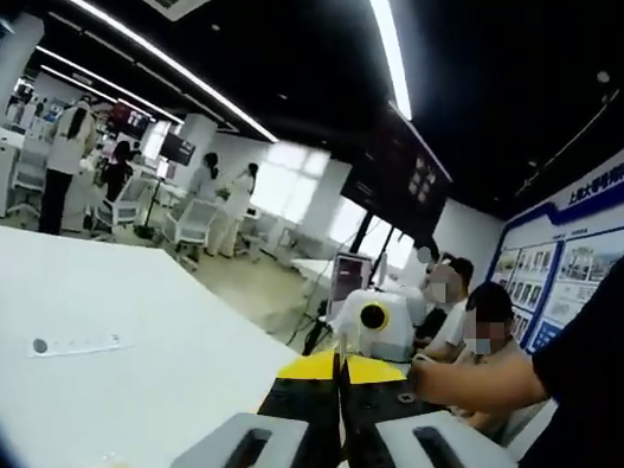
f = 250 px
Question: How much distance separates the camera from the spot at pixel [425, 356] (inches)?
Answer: 53.5 inches, roughly.

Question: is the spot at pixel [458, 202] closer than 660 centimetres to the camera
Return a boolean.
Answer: true

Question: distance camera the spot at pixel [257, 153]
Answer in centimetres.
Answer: 576.7 centimetres.

